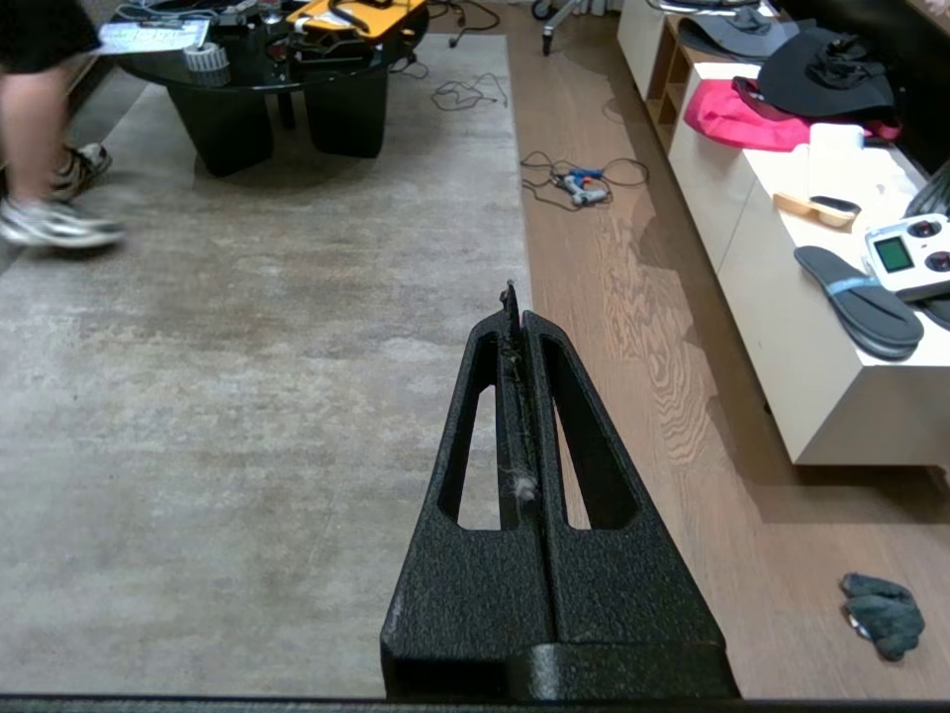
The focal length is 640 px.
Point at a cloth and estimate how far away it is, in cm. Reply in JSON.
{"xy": [885, 614], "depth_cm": 110.1}
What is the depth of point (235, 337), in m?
1.585
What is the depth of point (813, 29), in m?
1.698
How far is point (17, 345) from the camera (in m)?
1.552
